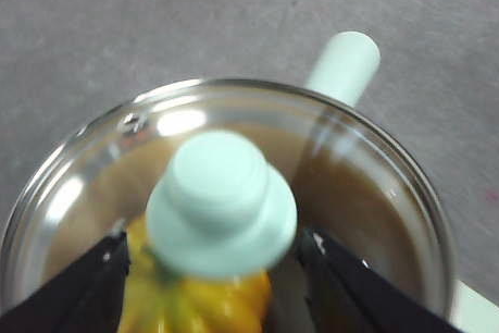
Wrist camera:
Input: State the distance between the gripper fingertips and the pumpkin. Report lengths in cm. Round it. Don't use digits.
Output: Four centimetres.
